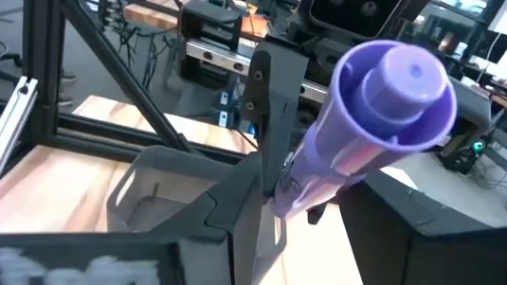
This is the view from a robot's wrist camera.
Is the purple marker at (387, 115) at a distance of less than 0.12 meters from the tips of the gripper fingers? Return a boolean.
true
